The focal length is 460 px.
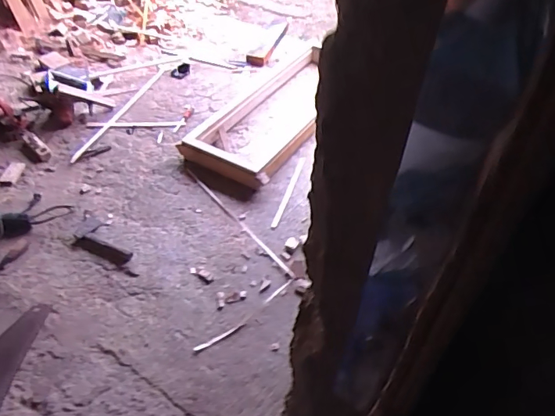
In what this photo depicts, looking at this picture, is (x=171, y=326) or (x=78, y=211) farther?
(x=78, y=211)

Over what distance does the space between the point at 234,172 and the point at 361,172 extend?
6.106 feet

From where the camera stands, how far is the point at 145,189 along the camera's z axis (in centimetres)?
209.2

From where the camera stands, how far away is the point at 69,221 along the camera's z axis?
1945 millimetres

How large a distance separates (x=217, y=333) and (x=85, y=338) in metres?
0.447

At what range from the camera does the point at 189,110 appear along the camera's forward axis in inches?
99.97

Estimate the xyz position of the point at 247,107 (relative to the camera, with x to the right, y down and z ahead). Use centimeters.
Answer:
(-16.6, -55.3, 253.2)

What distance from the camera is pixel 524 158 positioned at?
88 mm

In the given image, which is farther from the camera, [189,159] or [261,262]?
[189,159]

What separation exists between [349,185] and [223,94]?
252.9 centimetres

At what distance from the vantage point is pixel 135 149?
91.61 inches

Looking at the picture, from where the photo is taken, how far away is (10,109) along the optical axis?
7.406 ft

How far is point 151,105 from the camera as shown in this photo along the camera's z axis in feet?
8.458

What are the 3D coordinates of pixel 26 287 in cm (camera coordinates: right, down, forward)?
(-92.5, 29.2, 169.4)

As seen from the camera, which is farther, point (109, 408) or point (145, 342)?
point (145, 342)

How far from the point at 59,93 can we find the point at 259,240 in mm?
1288

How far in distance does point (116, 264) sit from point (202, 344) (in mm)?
493

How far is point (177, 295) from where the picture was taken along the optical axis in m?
1.710

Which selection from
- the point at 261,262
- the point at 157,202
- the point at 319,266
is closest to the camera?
the point at 319,266

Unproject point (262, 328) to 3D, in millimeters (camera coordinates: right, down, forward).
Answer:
(-54, 428, 1630)

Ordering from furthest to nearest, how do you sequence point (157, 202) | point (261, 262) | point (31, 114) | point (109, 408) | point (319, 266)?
point (31, 114) > point (157, 202) > point (261, 262) > point (109, 408) > point (319, 266)

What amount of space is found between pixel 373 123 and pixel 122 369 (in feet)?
4.796

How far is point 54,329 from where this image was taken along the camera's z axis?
1.573 m
